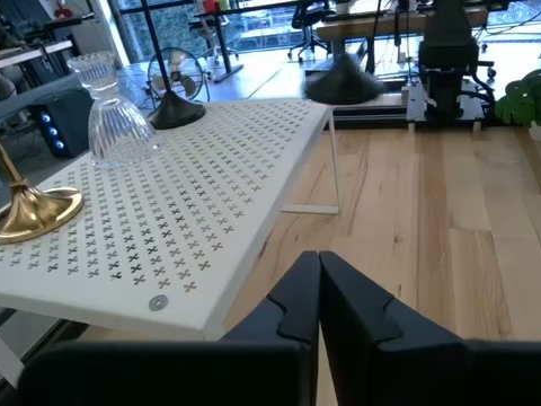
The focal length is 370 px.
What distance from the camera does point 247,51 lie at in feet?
16.143

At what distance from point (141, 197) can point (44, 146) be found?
4.092m

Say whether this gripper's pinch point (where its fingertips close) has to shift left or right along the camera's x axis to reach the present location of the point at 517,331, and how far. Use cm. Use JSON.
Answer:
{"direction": "right", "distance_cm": 20.1}

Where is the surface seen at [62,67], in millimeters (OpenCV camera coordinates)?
(-2031, -1328, 3643)

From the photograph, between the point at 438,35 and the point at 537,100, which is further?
the point at 438,35

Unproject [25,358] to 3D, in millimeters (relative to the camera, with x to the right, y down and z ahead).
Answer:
(-230, 145, 347)

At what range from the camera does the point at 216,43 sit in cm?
478.0

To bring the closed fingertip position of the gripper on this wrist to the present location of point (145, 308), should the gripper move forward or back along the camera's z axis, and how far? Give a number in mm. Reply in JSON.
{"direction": "forward", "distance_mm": 75}

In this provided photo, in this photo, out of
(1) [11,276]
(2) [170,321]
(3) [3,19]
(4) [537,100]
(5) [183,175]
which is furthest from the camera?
(3) [3,19]

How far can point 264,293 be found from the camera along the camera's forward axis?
399 millimetres

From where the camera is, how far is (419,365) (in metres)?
0.042

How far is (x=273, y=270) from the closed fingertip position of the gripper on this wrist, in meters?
0.324

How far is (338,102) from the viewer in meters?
0.391

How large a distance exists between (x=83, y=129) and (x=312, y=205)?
3.515 metres

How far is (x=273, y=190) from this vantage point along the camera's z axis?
0.861ft

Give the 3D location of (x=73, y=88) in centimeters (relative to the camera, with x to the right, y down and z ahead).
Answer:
(-182.3, -106.1, 345.4)

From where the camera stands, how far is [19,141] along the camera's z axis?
3799 millimetres

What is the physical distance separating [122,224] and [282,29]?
491.8cm

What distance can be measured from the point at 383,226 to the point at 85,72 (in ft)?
1.191

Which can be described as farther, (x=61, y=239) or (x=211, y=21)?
(x=211, y=21)

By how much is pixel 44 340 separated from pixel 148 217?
21.5cm

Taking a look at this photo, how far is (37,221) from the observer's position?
0.268 m

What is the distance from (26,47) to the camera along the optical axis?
11.348ft

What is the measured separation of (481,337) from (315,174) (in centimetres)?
35.5

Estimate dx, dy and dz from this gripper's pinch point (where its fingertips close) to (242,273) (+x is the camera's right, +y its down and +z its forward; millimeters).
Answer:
(-30, 19, 96)

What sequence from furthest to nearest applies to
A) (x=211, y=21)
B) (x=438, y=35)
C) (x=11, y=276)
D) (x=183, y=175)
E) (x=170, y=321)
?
(x=211, y=21)
(x=438, y=35)
(x=183, y=175)
(x=11, y=276)
(x=170, y=321)
